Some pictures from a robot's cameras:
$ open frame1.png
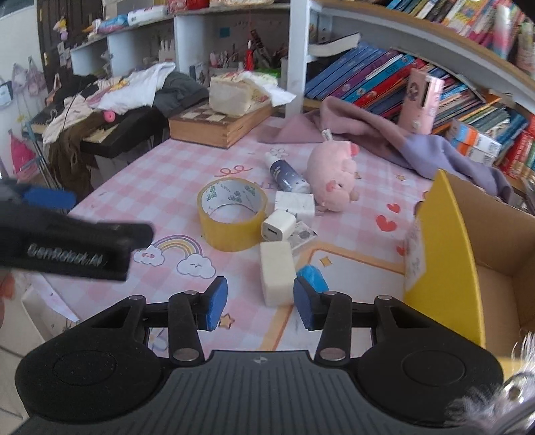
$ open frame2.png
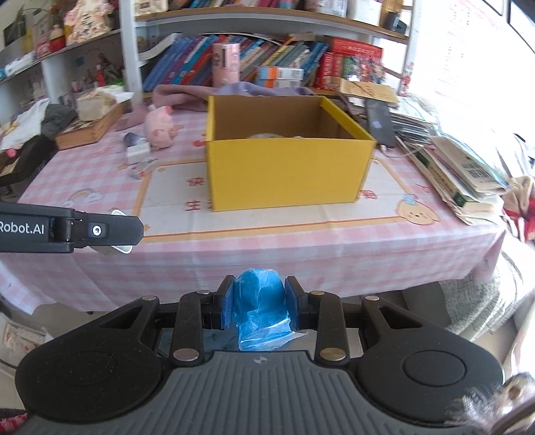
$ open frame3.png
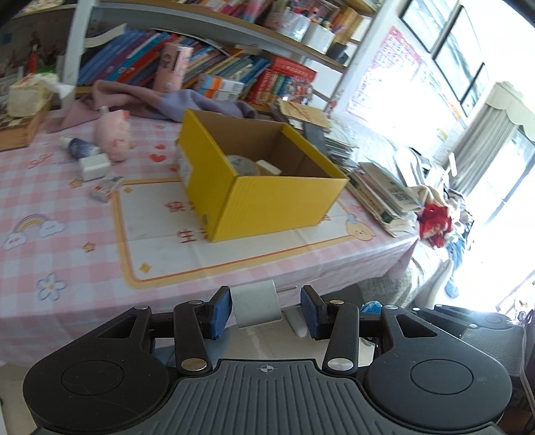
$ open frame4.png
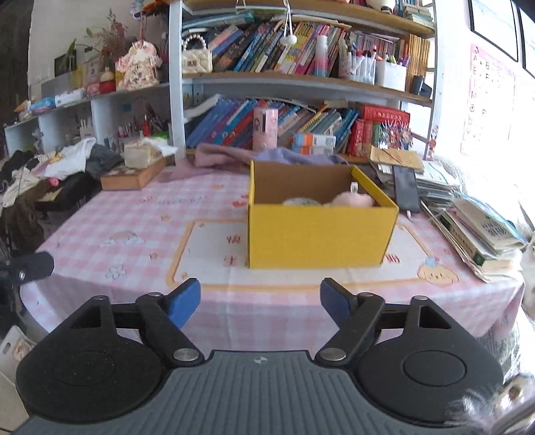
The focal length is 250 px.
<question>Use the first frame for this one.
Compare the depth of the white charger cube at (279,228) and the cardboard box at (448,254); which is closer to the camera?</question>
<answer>The cardboard box is nearer the lens.</answer>
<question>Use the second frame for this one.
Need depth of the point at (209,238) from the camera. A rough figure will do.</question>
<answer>13 inches from the camera.</answer>
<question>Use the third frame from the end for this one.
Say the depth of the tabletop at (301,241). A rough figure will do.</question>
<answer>The depth is 13 inches.</answer>
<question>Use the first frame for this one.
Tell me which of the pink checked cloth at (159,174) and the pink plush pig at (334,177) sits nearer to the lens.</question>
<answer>Going with the pink plush pig.</answer>
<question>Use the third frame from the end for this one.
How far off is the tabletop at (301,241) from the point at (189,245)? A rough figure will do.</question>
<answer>Roughly 6 inches in a straight line.</answer>
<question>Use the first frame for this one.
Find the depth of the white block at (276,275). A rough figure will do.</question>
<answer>That's 9 inches.</answer>
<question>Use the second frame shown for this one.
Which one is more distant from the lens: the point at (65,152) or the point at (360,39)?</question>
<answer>The point at (360,39) is the more distant one.</answer>
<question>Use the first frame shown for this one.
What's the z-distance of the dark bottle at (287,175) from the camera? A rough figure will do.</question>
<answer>13 inches, roughly.</answer>
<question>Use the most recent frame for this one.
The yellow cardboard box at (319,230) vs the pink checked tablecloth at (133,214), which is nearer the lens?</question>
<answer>I'd say the yellow cardboard box.</answer>
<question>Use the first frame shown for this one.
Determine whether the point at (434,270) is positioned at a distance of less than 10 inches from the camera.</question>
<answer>yep</answer>
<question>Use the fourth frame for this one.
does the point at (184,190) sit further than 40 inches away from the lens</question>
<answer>nope</answer>
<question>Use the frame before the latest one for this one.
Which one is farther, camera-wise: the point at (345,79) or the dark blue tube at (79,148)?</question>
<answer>The point at (345,79), it's more distant.</answer>
